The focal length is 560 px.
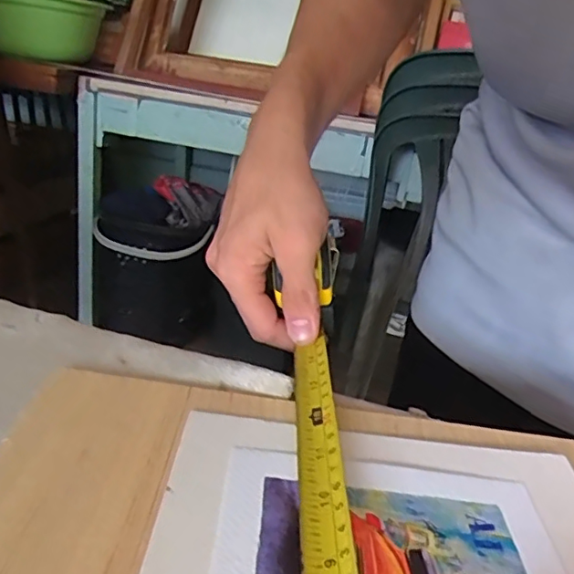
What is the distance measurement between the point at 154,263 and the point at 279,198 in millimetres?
1312

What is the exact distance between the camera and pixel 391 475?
22.8 cm

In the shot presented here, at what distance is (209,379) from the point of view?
275 mm

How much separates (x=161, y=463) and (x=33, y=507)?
4.7cm

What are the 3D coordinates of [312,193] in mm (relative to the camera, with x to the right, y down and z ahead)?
(14, -51, 303)

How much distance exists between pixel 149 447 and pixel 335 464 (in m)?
0.074

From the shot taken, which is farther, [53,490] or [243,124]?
[243,124]

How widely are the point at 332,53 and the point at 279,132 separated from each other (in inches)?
3.20

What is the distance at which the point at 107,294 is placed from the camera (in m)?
1.597

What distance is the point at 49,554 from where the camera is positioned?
0.175 metres

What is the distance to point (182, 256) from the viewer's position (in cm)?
157.1

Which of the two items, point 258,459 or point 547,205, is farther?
point 547,205

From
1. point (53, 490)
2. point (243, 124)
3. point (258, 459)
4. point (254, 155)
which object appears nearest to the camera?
point (53, 490)

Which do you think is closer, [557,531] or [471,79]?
[557,531]

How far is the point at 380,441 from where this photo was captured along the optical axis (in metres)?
0.246

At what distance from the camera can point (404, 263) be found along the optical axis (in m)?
1.332

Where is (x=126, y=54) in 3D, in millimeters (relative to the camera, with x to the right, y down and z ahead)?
(-459, -664, 1567)

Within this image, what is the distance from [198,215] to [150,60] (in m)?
0.455

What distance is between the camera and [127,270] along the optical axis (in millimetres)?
1589

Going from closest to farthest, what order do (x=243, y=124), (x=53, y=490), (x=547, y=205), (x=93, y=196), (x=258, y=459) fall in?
(x=53, y=490)
(x=258, y=459)
(x=547, y=205)
(x=243, y=124)
(x=93, y=196)

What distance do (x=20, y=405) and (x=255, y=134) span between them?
0.187 meters

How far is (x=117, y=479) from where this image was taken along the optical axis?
0.678ft

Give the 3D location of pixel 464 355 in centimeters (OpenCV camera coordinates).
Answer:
(14.5, 5.6, 46.1)
